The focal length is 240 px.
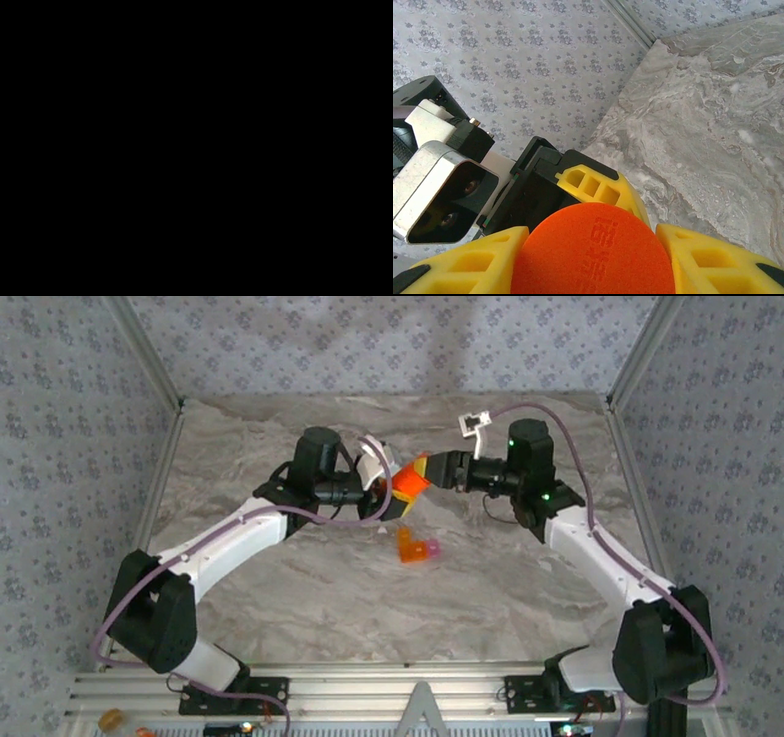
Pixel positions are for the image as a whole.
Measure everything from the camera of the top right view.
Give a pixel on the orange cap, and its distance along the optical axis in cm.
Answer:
(594, 251), 7.2 cm

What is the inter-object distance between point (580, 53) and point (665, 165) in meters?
0.461

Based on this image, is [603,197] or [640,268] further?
[603,197]

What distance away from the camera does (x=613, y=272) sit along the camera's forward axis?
0.069 m

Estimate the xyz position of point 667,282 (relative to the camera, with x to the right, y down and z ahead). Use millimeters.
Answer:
(21, 36, 63)

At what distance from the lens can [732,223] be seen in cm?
31.6

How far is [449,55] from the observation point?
607 mm

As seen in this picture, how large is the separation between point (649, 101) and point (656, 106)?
3.8 centimetres

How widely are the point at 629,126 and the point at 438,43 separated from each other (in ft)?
1.717

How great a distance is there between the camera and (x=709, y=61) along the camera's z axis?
1.687 ft

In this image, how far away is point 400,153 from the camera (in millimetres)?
159

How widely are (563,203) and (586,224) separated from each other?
0.108 m

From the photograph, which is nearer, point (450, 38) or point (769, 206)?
point (769, 206)

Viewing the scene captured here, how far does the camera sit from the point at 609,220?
0.252 ft

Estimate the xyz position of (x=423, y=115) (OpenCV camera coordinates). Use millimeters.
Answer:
(-88, -17, 125)

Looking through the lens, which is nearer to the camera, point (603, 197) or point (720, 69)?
point (603, 197)

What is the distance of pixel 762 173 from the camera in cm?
32.1

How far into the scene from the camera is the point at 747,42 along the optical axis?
1.516 feet
